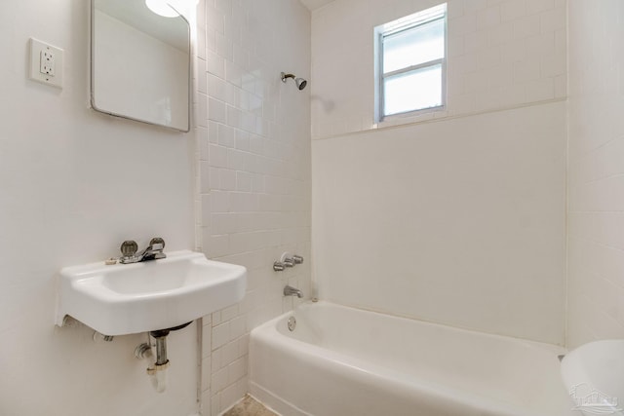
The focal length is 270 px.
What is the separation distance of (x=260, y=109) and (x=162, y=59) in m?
0.62

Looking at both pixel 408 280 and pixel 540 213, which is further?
pixel 408 280

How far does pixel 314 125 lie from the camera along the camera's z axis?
2.20 meters

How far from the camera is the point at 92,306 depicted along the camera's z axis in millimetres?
787

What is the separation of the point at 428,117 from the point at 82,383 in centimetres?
216

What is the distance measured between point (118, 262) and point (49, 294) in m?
0.21

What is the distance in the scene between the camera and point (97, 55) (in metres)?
1.00

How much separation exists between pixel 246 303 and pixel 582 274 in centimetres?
167

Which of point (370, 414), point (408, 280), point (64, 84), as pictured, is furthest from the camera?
point (408, 280)

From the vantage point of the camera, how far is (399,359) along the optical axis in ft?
5.74

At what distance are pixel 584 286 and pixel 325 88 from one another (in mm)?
1972

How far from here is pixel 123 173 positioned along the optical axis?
3.59 feet

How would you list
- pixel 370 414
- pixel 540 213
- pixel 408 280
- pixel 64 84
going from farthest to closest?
pixel 408 280 → pixel 540 213 → pixel 370 414 → pixel 64 84

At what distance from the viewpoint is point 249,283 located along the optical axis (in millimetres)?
1606

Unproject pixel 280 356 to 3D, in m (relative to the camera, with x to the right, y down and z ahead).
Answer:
(-0.17, 0.79, 1.43)

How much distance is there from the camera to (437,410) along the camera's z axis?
1.01m

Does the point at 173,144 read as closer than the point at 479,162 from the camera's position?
Yes

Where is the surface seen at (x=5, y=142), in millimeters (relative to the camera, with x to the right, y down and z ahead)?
(-934, -199, 815)

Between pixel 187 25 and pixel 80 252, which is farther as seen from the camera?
pixel 187 25

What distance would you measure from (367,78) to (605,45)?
4.13ft

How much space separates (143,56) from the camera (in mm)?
1145

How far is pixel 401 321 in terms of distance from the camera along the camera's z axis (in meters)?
1.80

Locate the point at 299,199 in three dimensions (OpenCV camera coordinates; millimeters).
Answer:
(-95, -68, 2082)
